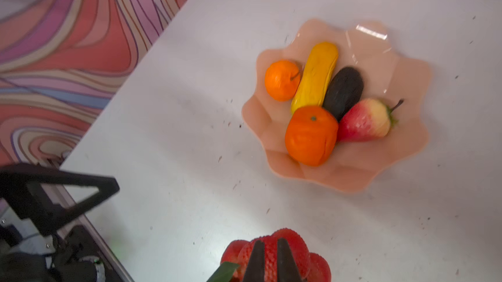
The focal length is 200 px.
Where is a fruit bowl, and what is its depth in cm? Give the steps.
Pixel: (396, 77)
Opposite edges: (265, 152), (405, 57)
Size in the image = √((405 − 265)² + (152 − 57)²) = 169 px
Physical size ≈ 23.7 cm
Distance from the camera = focal length × physical size ÷ size in the image = 200 × 23.7 ÷ 169 = 28.0 cm
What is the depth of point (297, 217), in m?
0.299
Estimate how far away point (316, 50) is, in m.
0.308
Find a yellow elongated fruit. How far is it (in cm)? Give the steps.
Pixel: (322, 58)
Opposite edges: (302, 74), (328, 84)
Size in the image = √((328 − 302)² + (84 − 74)²) = 28 px
Physical size ≈ 4.2 cm
Distance from the camera = focal length × physical size ÷ size in the image = 200 × 4.2 ÷ 28 = 30.0 cm
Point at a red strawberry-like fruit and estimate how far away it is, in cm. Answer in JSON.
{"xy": [318, 279], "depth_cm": 12.4}
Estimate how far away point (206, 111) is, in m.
0.396
